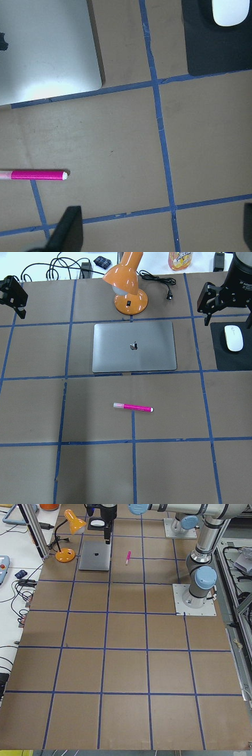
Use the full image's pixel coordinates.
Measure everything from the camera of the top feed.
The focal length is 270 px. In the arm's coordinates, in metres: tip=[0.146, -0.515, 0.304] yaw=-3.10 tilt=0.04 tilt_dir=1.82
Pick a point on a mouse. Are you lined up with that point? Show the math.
Mouse: pixel (230, 2)
Where the gripper would land: (147, 121)
Gap right in the image ≈ 0.130 m
Gap up in the image ≈ 0.187 m
Image right, in the arm's axes = (cos(yaw), sin(yaw)) = (cos(-3.10), sin(-3.10)) = (-0.999, -0.042)
Image up, in the arm's axes = (-sin(yaw), cos(yaw)) = (0.042, -0.999)
Move = gap right × image right + gap up × image up = 0.130 × (-0.999, -0.042) + 0.187 × (0.042, -0.999) = (-0.122, -0.192) m
New position = tip + move = (0.146, -0.515) + (-0.122, -0.192) = (0.024, -0.707) m
Length of the move = √((-0.122)² + (-0.192)²) = 0.227 m
Lined up (within 0.02 m)? 0.227 ≥ 0.02, so no
